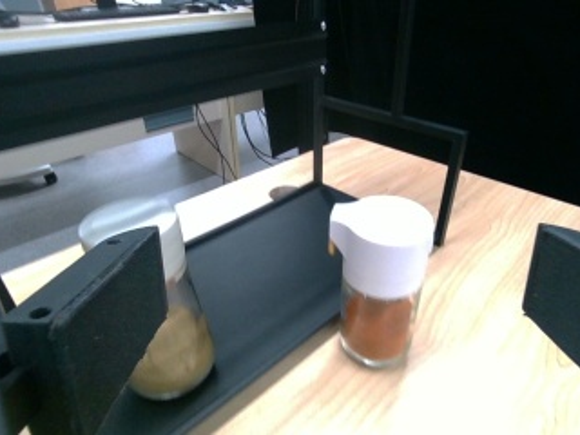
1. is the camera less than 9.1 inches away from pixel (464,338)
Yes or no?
No
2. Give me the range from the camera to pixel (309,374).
32.1 centimetres
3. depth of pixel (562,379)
30.5 centimetres
